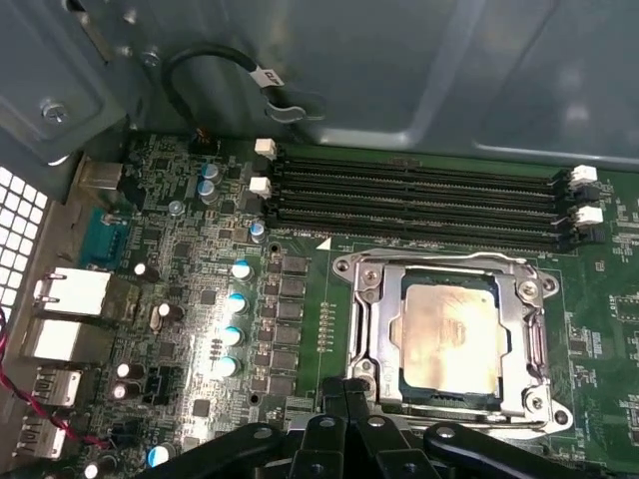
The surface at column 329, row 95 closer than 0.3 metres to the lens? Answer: Yes
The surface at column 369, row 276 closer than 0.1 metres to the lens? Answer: No
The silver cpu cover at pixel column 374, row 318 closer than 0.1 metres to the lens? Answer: No
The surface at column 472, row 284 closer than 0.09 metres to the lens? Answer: No
